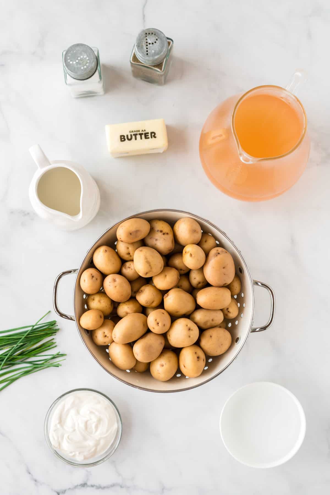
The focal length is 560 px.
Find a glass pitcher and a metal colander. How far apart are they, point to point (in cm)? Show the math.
Glass pitcher: pixel (256, 142), depth ~ 69.1 cm
Metal colander: pixel (231, 325), depth ~ 74.3 cm
Offset in the image plane ~ 23.4 cm
Depth offset = 74.3 - 69.1 = 5.2 cm
Total distance = sqrt(offset in the image plane**2 + depth offset**2) = sqrt(23.4**2 + 5.2**2) = 24.0 cm
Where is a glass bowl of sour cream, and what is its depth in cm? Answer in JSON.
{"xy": [83, 427], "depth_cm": 76.2}
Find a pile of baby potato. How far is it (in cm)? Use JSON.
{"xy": [161, 298], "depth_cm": 70.7}
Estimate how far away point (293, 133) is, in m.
0.68
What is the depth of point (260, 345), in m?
0.79
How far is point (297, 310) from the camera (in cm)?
79.3
